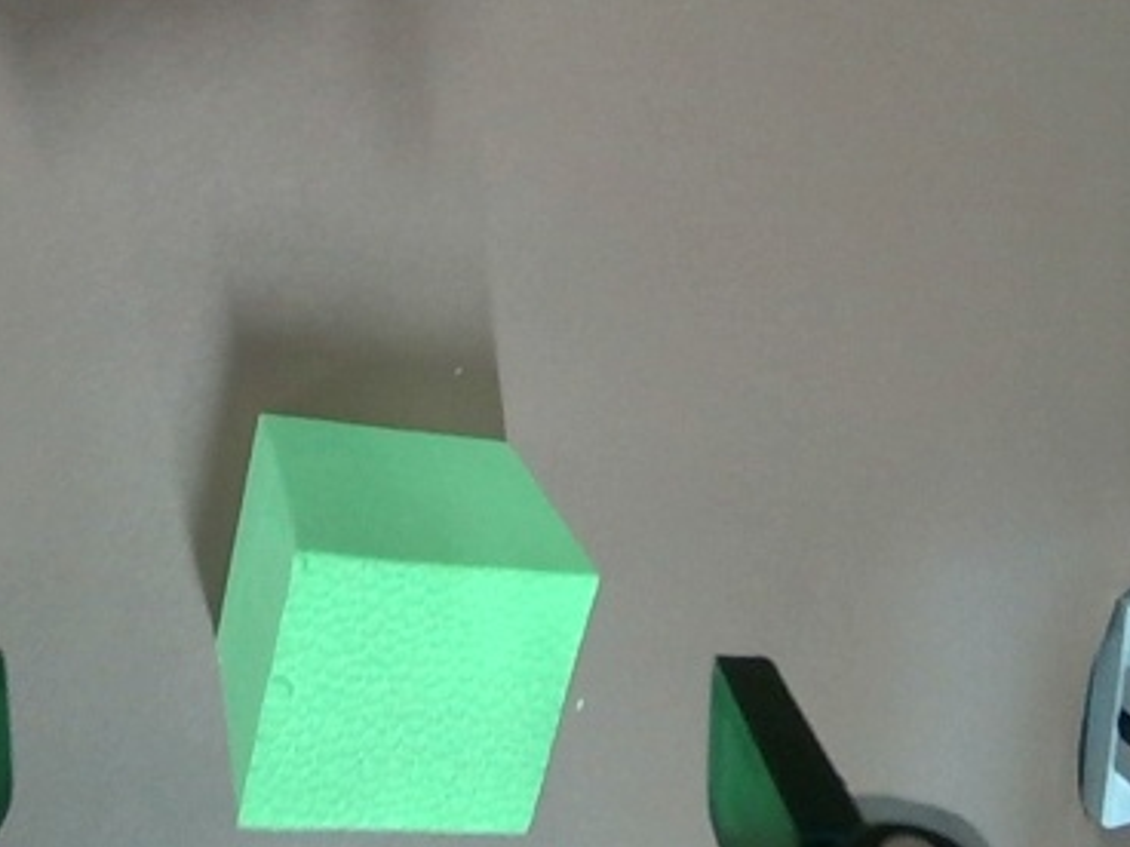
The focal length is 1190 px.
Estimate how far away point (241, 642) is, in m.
0.251
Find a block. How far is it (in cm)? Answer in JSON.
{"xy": [406, 584], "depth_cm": 21.7}
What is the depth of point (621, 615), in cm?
30.5
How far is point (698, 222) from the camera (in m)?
0.279
